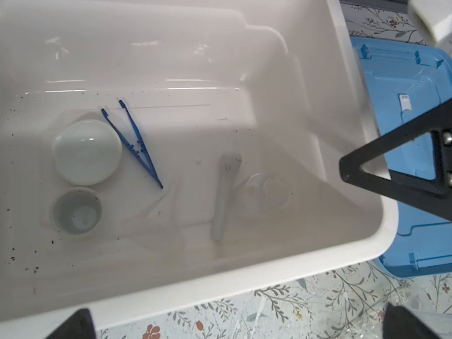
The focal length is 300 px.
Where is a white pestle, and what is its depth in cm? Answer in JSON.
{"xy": [222, 201], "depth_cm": 34.8}
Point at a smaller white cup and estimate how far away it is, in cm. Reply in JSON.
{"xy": [76, 211], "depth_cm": 30.4}
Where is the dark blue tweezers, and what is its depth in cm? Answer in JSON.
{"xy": [136, 147], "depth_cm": 33.9}
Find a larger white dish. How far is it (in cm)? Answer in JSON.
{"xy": [86, 152], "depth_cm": 32.2}
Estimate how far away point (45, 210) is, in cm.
29.9
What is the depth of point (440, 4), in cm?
17.5
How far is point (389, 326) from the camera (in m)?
0.09
